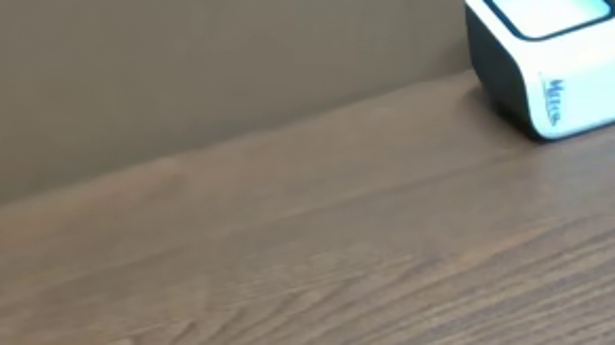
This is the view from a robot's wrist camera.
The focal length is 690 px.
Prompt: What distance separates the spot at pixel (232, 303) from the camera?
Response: roughly 40.2 centimetres

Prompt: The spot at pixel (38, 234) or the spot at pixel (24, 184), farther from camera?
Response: the spot at pixel (24, 184)

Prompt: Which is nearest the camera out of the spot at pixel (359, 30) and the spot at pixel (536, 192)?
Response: the spot at pixel (536, 192)

